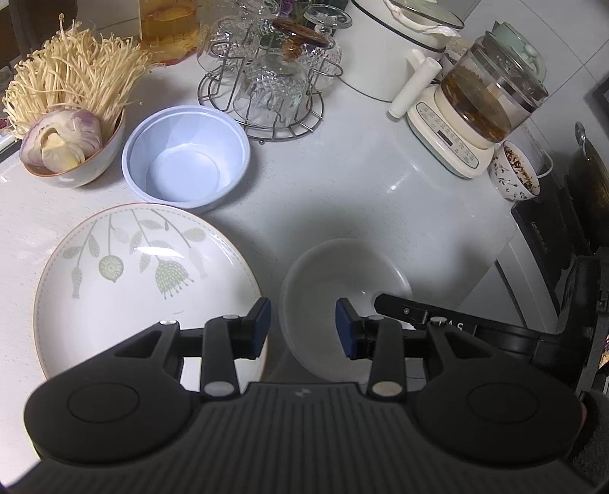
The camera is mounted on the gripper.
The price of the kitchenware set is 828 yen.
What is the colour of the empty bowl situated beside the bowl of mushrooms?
Pale blue

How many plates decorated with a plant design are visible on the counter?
One

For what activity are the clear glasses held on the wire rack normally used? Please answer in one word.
Drinking

The pale blue bowl at (186, 155): less than 600 mm from camera? Yes or no?
Yes

The white bowl at (335, 277) closer than 200 mm to the lens? Yes or no?
No

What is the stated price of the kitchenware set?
828 yen

From where this photo was taken, how far away is the spot at (463, 182) (mm)?
412 mm

